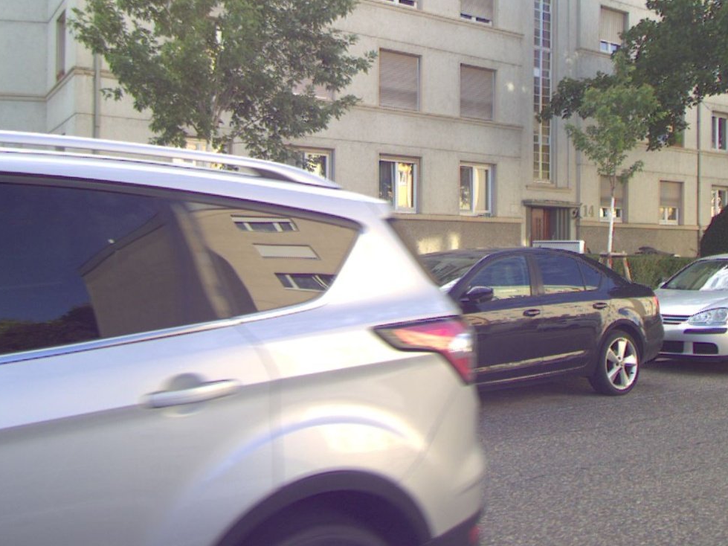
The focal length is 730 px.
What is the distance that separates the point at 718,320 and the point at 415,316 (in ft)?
24.6

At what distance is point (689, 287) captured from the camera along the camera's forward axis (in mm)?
9160

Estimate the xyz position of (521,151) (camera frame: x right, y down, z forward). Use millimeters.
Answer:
(5374, -4035, 25250)

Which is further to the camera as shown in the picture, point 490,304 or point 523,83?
point 523,83

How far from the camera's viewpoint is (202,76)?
9.48 metres

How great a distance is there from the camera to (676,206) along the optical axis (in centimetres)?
3032

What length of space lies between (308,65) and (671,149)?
2351 cm

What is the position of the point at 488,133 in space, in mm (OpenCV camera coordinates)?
(4064, -4420, 24135)

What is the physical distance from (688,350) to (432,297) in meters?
7.57

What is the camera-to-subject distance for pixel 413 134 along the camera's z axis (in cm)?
2235

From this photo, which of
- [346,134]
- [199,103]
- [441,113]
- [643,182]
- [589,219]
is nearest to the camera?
[199,103]

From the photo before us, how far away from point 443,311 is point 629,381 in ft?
19.9

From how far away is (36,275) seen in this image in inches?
79.6

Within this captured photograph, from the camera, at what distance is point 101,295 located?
7.32 feet

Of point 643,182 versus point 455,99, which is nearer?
point 455,99

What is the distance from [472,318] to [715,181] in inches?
1310

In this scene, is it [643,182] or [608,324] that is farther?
[643,182]

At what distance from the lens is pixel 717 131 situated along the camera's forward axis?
107ft

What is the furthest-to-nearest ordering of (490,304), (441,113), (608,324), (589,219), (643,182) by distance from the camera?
1. (643,182)
2. (589,219)
3. (441,113)
4. (608,324)
5. (490,304)

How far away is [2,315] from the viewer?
275 centimetres

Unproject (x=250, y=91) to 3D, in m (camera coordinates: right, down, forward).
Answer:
(-1.86, -2.83, 11.68)

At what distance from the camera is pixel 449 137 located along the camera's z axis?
75.9ft

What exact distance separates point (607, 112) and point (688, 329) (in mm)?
7270
